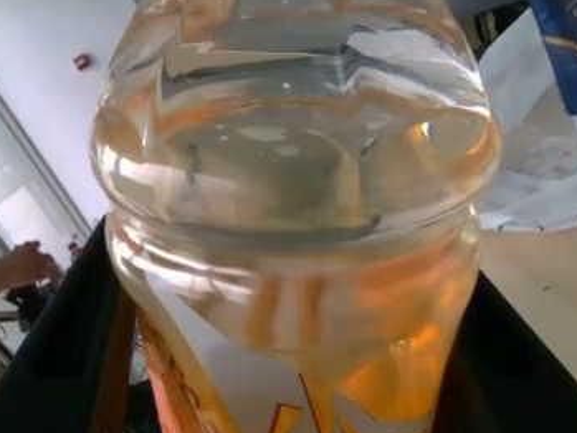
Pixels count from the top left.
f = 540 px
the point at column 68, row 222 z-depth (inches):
152.0
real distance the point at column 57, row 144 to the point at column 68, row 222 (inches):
22.9
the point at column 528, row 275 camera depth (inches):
17.1
